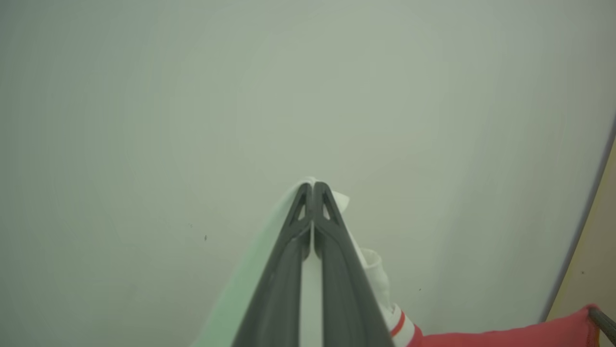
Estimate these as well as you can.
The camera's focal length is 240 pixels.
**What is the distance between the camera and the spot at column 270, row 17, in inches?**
The spot at column 270, row 17 sits about 15 in away.

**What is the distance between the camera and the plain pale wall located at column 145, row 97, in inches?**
The plain pale wall located at column 145, row 97 sits about 14 in away.

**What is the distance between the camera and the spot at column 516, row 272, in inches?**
The spot at column 516, row 272 sits about 31 in away.

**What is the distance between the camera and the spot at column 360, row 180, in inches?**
The spot at column 360, row 180 sits about 20 in away.

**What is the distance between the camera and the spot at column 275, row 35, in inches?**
The spot at column 275, row 35 sits about 16 in away.

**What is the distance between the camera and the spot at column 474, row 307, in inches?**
The spot at column 474, row 307 sits about 29 in away.

